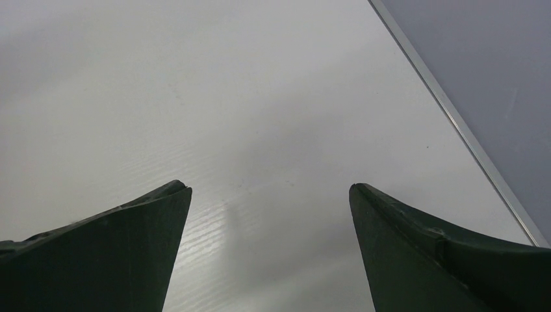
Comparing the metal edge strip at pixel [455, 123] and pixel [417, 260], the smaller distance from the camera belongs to pixel [417, 260].
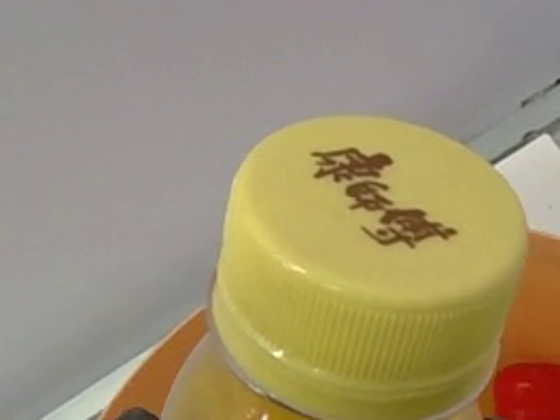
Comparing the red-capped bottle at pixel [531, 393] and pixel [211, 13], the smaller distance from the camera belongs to the red-capped bottle at pixel [531, 393].
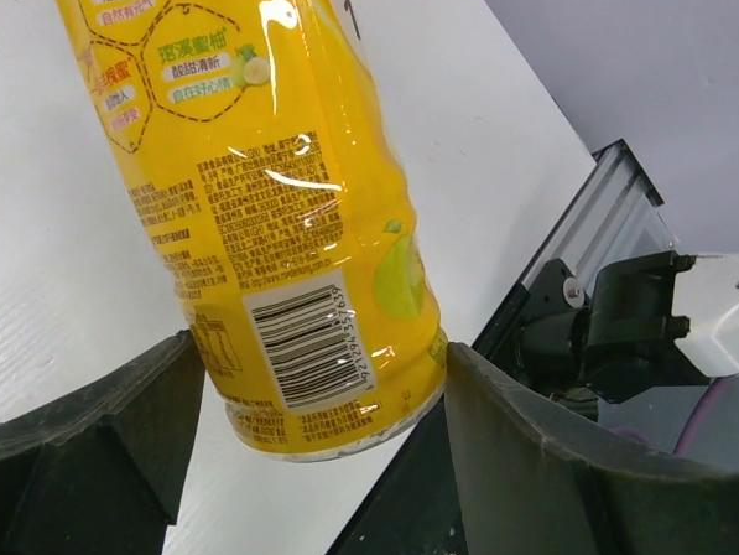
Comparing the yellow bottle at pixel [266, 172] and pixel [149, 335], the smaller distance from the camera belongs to the yellow bottle at pixel [266, 172].
